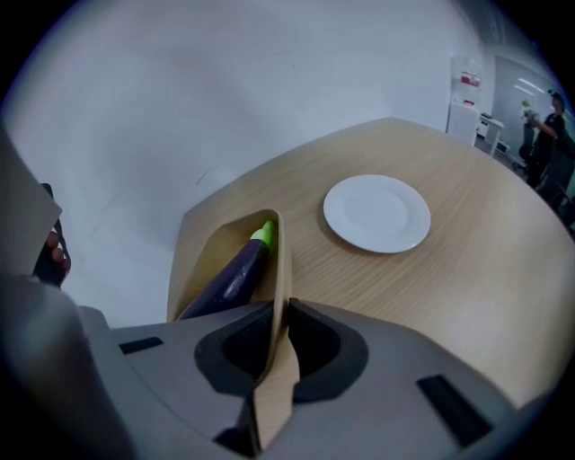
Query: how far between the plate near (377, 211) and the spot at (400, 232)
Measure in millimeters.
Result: ~42 millimeters.
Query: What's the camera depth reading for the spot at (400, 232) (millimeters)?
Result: ~135 millimeters.
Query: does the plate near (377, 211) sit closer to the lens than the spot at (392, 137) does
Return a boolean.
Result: True
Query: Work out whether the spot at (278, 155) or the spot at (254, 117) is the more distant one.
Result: The spot at (278, 155).
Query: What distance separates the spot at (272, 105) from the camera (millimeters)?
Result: ~308 millimeters.
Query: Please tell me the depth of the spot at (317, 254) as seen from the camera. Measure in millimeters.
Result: ~167 millimeters.
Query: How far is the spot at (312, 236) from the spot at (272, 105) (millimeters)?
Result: ~397 millimeters.
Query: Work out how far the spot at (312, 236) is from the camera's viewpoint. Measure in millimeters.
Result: ~186 millimeters.
